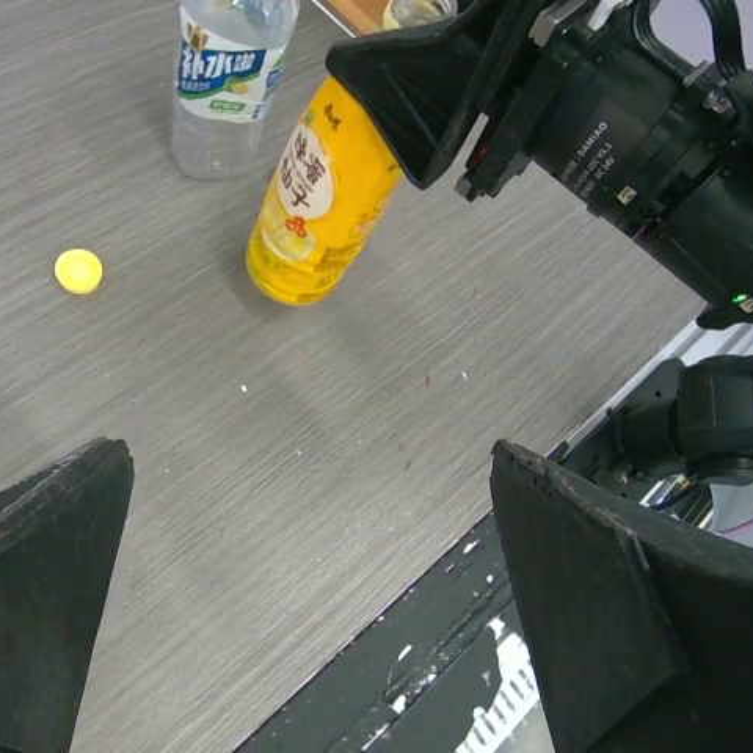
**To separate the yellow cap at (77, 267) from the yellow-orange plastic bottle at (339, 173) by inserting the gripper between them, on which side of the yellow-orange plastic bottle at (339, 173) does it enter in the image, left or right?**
Left.

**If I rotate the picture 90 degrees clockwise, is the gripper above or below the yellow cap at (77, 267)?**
Below.

